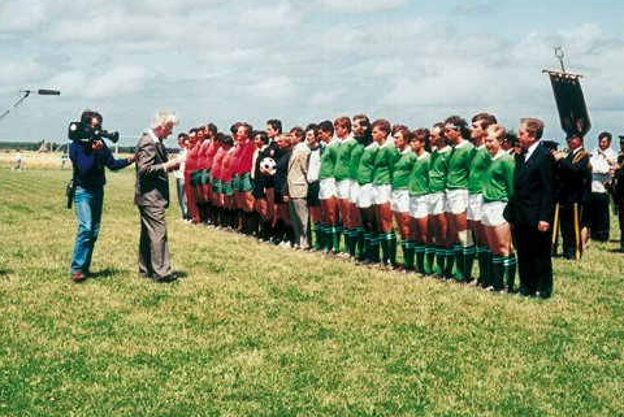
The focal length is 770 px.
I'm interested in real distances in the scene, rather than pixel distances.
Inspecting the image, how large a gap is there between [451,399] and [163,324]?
3.50m

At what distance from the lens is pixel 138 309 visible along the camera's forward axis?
891 cm

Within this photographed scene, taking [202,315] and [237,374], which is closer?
[237,374]

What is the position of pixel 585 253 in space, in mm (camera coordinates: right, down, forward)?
(5280, 875, 14976)

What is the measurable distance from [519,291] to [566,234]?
176 inches

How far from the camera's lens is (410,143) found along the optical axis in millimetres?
12046

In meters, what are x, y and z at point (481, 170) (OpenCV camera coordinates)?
(2.33, -0.52, 10.61)

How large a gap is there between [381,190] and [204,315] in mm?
4676

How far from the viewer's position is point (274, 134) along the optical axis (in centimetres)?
1558

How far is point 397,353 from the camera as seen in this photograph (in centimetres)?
720

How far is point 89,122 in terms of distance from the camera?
35.0 feet

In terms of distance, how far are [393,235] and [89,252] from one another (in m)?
4.74

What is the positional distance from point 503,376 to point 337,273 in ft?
17.2

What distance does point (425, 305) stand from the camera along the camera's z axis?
9.31 m

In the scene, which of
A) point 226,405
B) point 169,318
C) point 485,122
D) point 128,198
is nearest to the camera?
point 226,405

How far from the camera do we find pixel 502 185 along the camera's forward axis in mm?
10243

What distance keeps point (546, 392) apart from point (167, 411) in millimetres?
2980

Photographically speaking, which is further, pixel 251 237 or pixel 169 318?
pixel 251 237

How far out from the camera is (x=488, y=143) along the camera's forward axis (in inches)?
407

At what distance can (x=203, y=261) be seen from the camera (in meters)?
12.7

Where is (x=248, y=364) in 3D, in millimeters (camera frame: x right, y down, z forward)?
(-556, 1373, 6792)

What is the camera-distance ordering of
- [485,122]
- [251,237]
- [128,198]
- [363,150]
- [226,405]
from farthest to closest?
[128,198] > [251,237] > [363,150] > [485,122] > [226,405]
